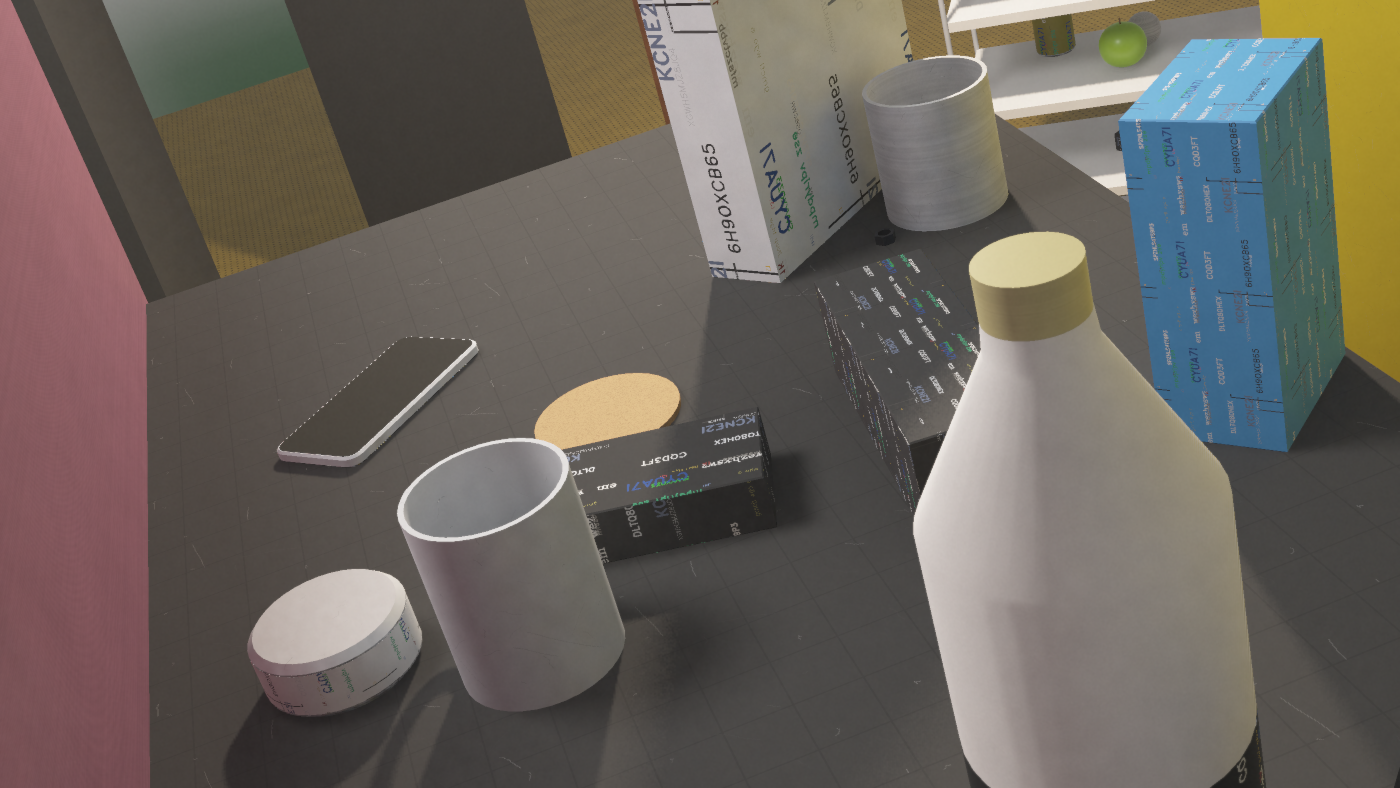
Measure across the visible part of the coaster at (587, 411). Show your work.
Real size ≈ 9.0 cm
Edges: (536, 423), (678, 392)
Apparent size = √((678 - 536)² + (423 - 392)²) = 145 px
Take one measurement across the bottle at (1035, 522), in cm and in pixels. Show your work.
Real size ≈ 8.6 cm
Edges: (914, 537), (1232, 500)
Apparent size = √((1232 - 914)² + (537 - 500)²) = 320 px
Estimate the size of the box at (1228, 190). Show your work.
Real size ≈ 20.5 cm
Edges: (1217, 39), (1247, 446)
Apparent size = √((1247 - 1217)² + (446 - 39)²) = 408 px
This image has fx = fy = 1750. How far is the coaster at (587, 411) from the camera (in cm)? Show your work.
Distance = focal length × real size / apparent size = 1750 × 9.0 / 145 = 108.6 cm
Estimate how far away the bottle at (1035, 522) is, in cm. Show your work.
Distance = focal length × real size / apparent size = 1750 × 8.6 / 320 = 47.0 cm
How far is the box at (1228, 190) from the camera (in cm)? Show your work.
Distance = focal length × real size / apparent size = 1750 × 20.5 / 408 = 87.9 cm
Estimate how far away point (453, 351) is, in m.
1.19
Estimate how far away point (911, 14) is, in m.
4.34
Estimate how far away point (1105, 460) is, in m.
0.45
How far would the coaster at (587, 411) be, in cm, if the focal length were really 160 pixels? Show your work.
Distance = focal length × real size / apparent size = 160 × 9.0 / 145 = 9.9 cm
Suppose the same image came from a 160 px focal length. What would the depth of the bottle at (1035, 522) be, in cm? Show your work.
Distance = focal length × real size / apparent size = 160 × 8.6 / 320 = 4.3 cm
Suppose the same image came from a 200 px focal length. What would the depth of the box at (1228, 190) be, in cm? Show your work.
Distance = focal length × real size / apparent size = 200 × 20.5 / 408 = 10.0 cm
